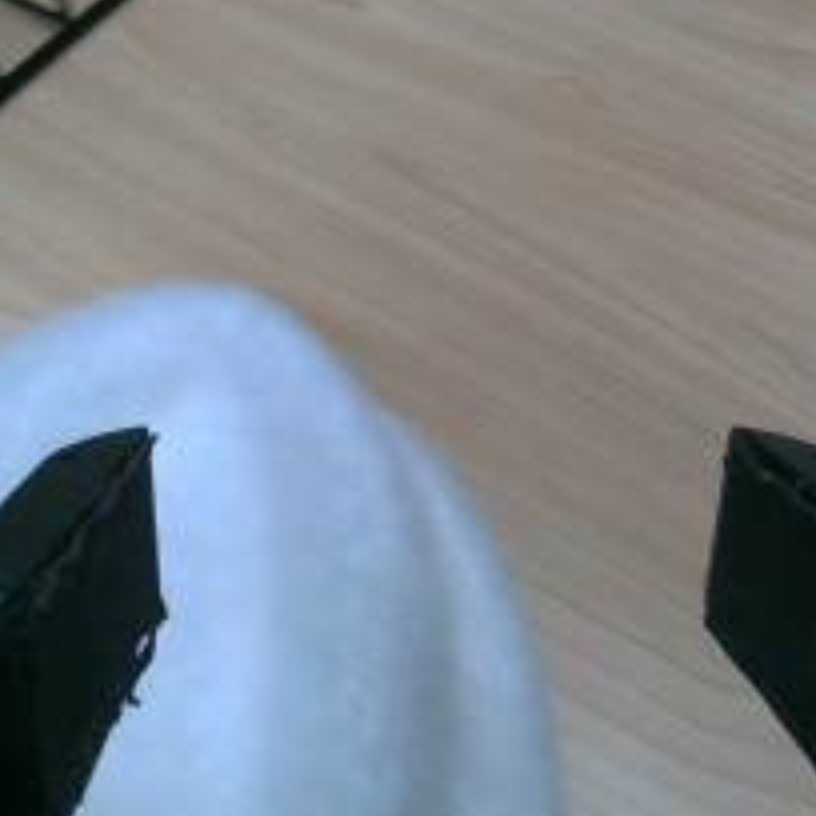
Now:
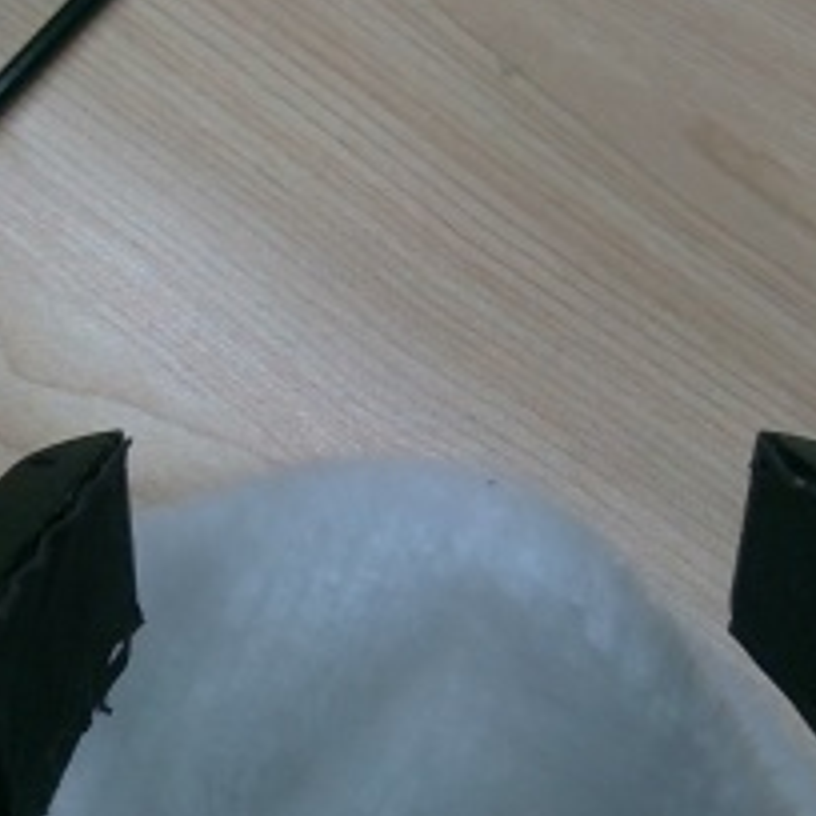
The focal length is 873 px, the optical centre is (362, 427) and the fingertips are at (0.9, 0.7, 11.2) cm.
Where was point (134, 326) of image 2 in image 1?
[19, 270]
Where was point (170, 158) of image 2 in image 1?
[44, 179]
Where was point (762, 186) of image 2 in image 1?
[420, 179]
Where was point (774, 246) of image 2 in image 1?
[429, 210]
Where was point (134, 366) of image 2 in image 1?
[19, 292]
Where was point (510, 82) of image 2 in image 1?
[259, 132]
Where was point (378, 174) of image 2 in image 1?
[177, 183]
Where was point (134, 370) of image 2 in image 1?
[19, 295]
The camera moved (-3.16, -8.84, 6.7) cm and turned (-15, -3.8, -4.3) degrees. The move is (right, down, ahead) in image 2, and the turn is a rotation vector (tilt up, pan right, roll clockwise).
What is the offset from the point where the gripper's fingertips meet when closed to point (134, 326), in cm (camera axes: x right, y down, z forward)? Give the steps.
In image 1: (19, 270)
Lens distortion: small
With the camera's turn undone = (19, 270) rotated by (15, 3.8, 4.3) degrees = (79, -2)
Parallax in y = -2 - 326 = -328 px
Pixels from centre = -2 - 427 = -429 px
Depth = (focal length * move down - pixels from centre * move ahead) / parallax = (873 * (-8.84) - (-429) * 6.7) / (-328) = (-7717.32 - (-2874.3)) / (-328) = -4843.02 / (-328) = 14.8 cm
Right of the camera = (x - centre x) * depth / focal length = (134 - 362) * 14.8 / 873 = -3.9 cm
Down from the camera = (y - centre y) * depth / focal length = (326 - 427) * 14.8 / 873 = -1.7 cm
From the fingertips = (right, down, depth) - fingertips = (-3.9, -1.7, 14.8) - (0.9, 0.7, 11.2) = (-4.8, -2.4, 3.6) cm
If I closed now, would that point be between the fingertips? no
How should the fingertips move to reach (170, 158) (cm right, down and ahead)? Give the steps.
In image 1: (44, 179)
Lens distortion: small
With the camera's turn undone = (44, 179) rotated by (15, 3.8, 4.3) degrees = (104, -110)
Parallax in y = -110 - 158 = -268 px
Pixels from centre = -110 - 427 = -537 px
Depth = (focal length * move down - pixels from centre * move ahead) / parallax = (873 * (-8.84) - (-537) * 6.7) / (-268) = (-7717.32 - (-3597.9)) / (-268) = -4119.42 / (-268) = 15.4 cm
Right of the camera = (x - centre x) * depth / focal length = (170 - 362) * 15.4 / 873 = -3.4 cm
Down from the camera = (y - centre y) * depth / focal length = (158 - 427) * 15.4 / 873 = -4.7 cm
From the fingertips = (right, down, depth) - fingertips = (-3.4, -4.7, 15.4) - (0.9, 0.7, 11.2) = (-4.3, -5.4, 4.2) cm
If I closed now, would that point be between the fingertips? no
